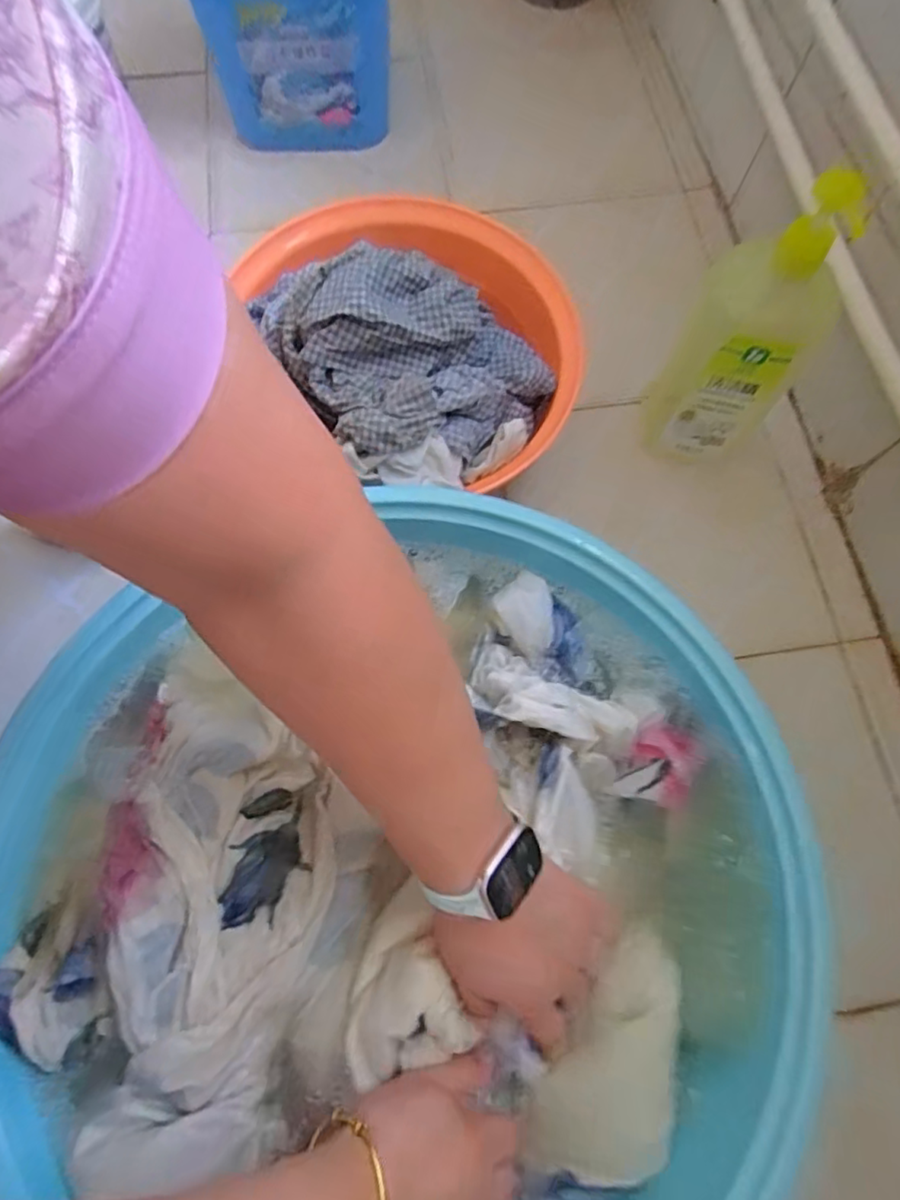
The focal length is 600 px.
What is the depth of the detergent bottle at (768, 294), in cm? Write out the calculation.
Endpoints: (862, 174), (658, 454)
Actual size ≈ 31.0 cm
Apparent size = √((862 - 658)² + (454 - 174)²) = 346 px
Depth = focal length × actual size / apparent size = 600 × 31.0 / 346 = 53.8 cm
